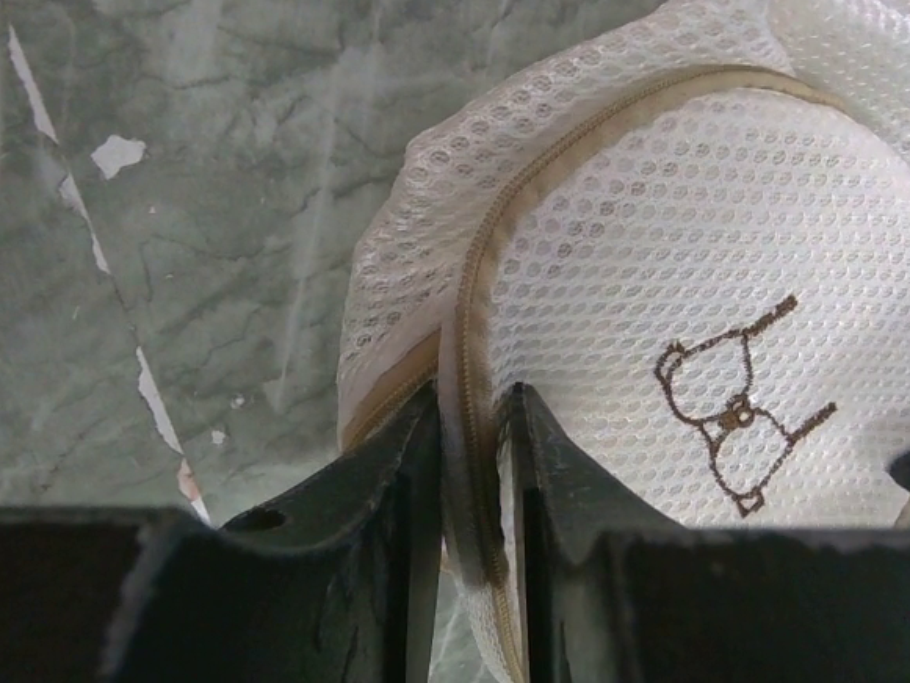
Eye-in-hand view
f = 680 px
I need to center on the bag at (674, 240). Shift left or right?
Right for the bag.

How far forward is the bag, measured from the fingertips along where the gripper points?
Looks like 0.022 m.

